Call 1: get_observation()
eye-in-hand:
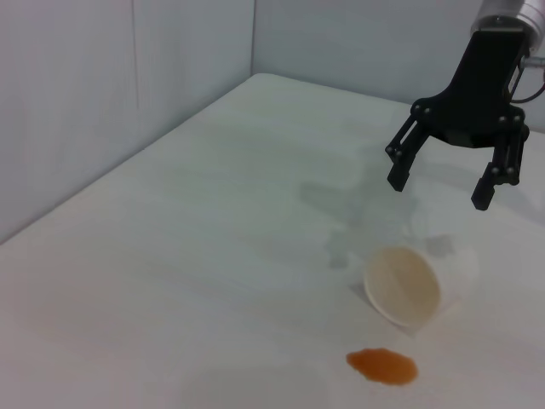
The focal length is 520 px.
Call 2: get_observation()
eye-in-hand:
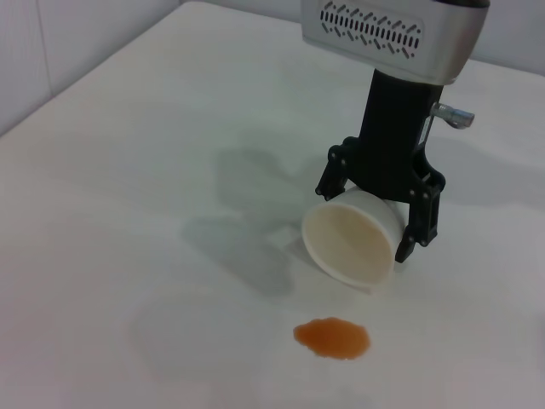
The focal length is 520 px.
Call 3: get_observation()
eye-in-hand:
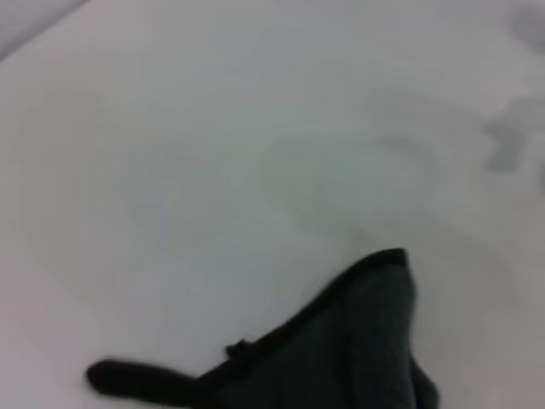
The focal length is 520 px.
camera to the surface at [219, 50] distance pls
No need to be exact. 0.33 m
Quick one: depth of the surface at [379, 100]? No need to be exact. 0.31 m
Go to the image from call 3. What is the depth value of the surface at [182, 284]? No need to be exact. 0.24 m
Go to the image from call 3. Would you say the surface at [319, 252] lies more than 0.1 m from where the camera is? yep
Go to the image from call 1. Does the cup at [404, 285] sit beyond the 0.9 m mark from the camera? nope
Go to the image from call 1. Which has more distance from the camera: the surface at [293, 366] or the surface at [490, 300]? the surface at [490, 300]
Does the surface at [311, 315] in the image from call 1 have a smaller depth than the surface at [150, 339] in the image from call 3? nope
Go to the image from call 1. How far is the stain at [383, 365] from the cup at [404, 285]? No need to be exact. 0.08 m
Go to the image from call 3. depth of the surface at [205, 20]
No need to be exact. 0.35 m
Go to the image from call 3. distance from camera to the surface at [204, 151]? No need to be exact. 0.28 m
